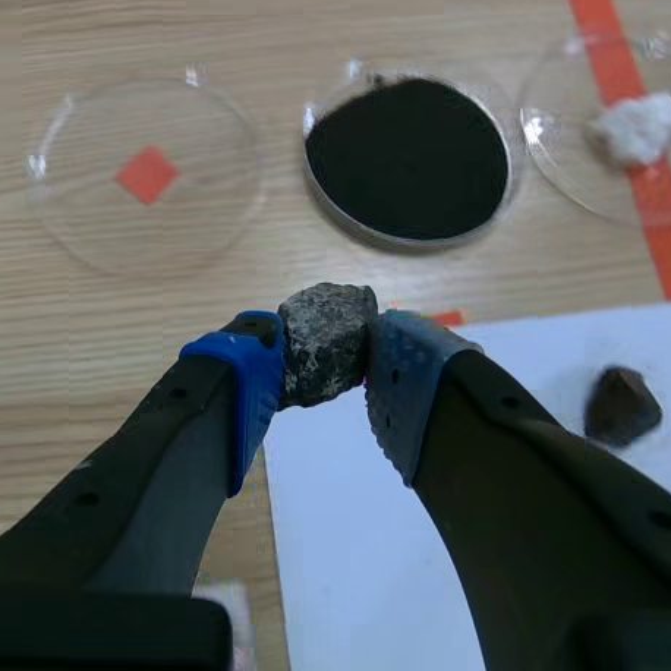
If the fingers spread to 0.069 metres, is the empty petri dish at 142,178 too wide for them?
Answer:
yes
Getting the empty petri dish at 142,178 to the rough grey-black mineral means moving it which way on screen, right or left?
Answer:
right
As seen in the frame, should the empty petri dish at 142,178 be carried up or down to reach the rough grey-black mineral?
Answer:
down
Judging by depth from the camera, is the rough grey-black mineral farther or closer than the empty petri dish at 142,178?
Answer:
closer
